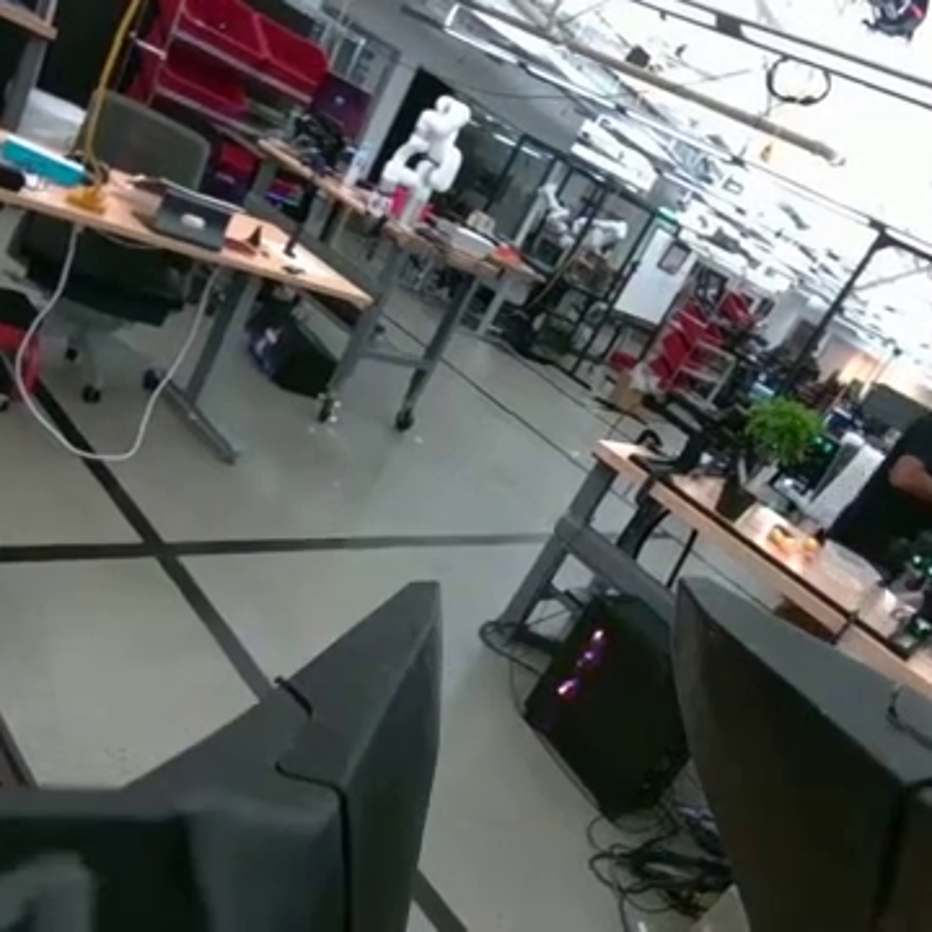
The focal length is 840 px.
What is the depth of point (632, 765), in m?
2.457
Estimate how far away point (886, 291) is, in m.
4.473
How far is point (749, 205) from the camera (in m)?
5.150
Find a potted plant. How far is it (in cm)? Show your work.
Position in the image: (785, 425)
Endpoints: (726, 479), (804, 407)
Apparent size = √((804 − 726)² + (479 − 407)²) = 106 px
Physical size ≈ 33.8 cm
Depth = focal length × physical size ÷ apparent size = 840 × 33.8 ÷ 106 = 267.8 cm
